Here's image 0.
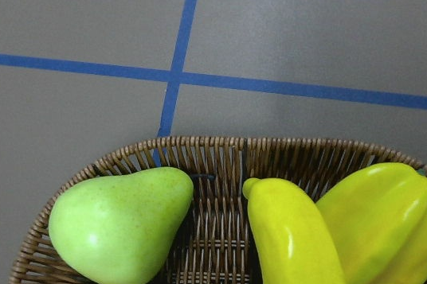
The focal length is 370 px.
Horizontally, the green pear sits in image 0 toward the left.
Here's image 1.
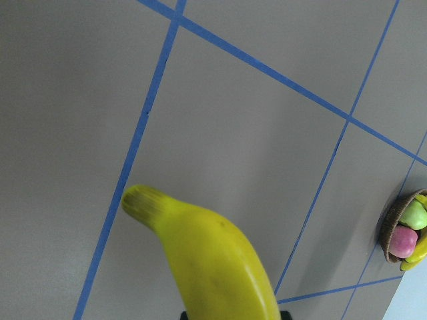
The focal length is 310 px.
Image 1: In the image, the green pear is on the right.
